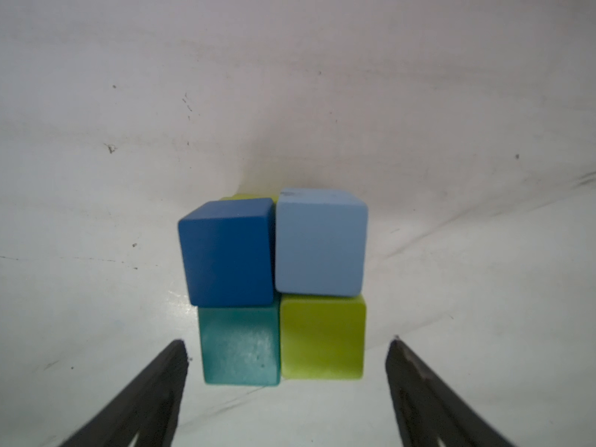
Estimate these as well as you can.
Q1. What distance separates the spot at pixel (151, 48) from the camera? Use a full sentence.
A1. The spot at pixel (151, 48) appears at a camera distance of 11.9 cm.

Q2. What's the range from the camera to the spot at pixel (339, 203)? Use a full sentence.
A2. The estimated depth of the spot at pixel (339, 203) from the camera is 8.1 cm.

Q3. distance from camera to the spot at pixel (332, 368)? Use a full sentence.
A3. Looking through the camera, the spot at pixel (332, 368) is about 9.4 cm away.

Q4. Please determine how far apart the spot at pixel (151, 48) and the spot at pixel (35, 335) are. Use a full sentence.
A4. The spot at pixel (151, 48) and the spot at pixel (35, 335) are 18.6 cm apart.

